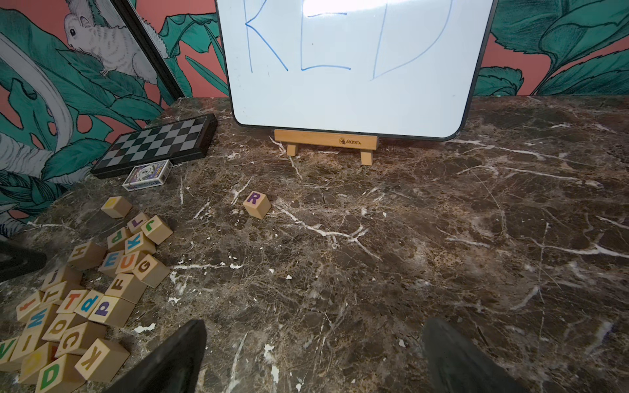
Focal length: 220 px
**Question:** If a push sent the letter block at 101,362 sliding away from the wooden easel, which direction would it head from the camera's viewpoint, left or right?
**Answer:** left

**Question:** If the photo is rotated 90 degrees clockwise, which ends up farther right: the wooden easel or the letter block at 101,362?
**Answer:** the wooden easel

**Question:** Is this statement false or true: the letter block at 101,362 is not to the left of the wooden easel?
**Answer:** false

